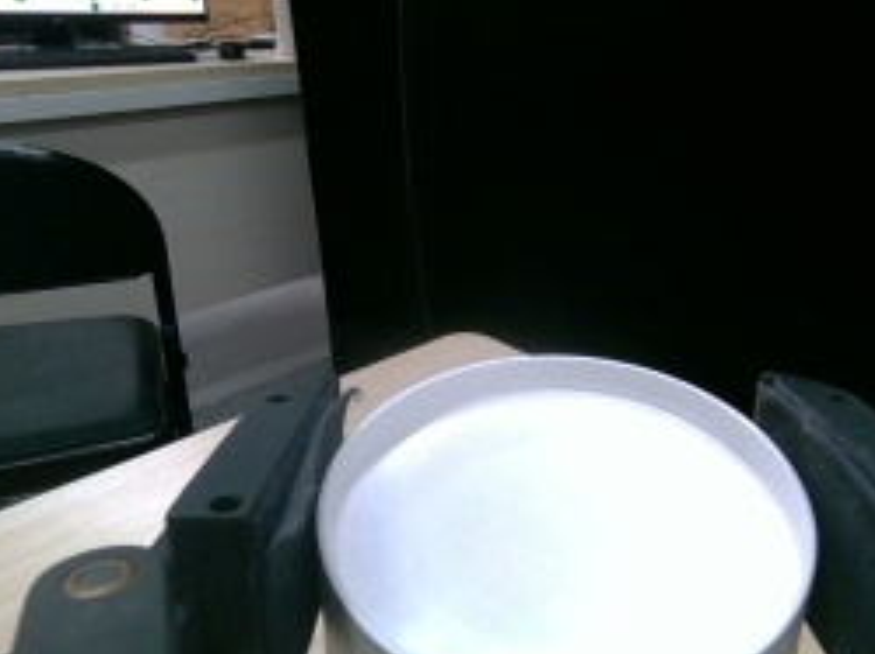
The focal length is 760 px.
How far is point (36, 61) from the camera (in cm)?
134.3
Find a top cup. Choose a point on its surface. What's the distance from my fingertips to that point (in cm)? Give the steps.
Where the fingertips would meet: at (545, 424), depth ≈ 11.2 cm
Top cup: at (558, 554), depth ≈ 8.1 cm
Ahead = object depth - fingertip depth = 8.1 - 11.2 = -3.1 cm
Right of the fingertips ≈ -0.2 cm
Down from the fingertips ≈ 1.2 cm
Total distance = √(ahead² + right² + down²) = √((-3.1)² + (-0.2)² + 1.2²) = 3.3 cm
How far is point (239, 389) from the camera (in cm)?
146.8
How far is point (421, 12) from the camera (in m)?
1.298
